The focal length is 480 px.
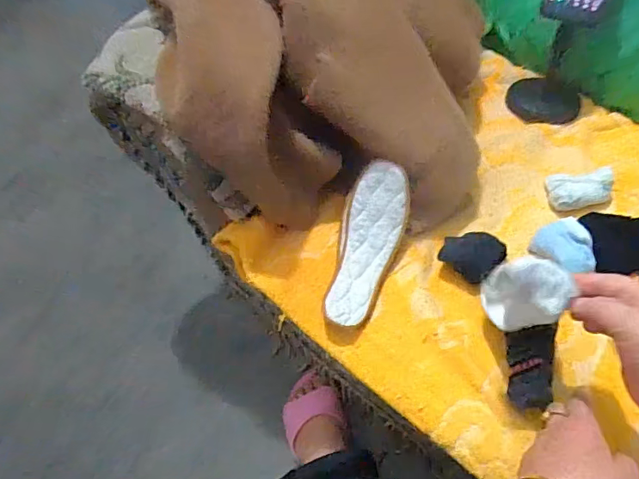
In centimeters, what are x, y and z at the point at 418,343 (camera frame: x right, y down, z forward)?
(11.0, 11.6, 53.0)

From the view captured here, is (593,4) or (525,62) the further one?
(525,62)

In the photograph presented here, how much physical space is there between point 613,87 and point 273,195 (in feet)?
1.74

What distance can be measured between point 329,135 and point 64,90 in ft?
2.15

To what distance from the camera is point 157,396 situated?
1.07m

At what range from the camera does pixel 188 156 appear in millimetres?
553

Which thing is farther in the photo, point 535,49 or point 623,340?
point 535,49

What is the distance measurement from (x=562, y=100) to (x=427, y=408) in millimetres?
477

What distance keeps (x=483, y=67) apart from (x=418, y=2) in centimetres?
21.5

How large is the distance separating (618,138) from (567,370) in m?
0.37

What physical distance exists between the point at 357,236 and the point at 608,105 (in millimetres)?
448

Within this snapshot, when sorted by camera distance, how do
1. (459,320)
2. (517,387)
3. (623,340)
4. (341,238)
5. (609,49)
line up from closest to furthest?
(623,340)
(517,387)
(459,320)
(341,238)
(609,49)

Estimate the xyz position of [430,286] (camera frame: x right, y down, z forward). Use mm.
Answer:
(133, 57, 568)

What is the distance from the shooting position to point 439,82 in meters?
0.59

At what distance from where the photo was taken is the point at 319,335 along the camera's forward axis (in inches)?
21.85

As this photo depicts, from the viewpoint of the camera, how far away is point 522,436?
17.75 inches

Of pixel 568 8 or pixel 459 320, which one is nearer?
pixel 459 320

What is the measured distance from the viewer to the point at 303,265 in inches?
23.15

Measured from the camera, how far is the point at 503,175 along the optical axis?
657 millimetres

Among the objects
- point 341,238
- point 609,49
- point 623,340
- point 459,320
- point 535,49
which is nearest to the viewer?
point 623,340

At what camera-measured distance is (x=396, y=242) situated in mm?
577

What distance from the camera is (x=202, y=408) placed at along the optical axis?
94.0 cm

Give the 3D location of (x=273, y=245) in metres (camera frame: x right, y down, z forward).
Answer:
(-0.055, 0.007, 0.590)
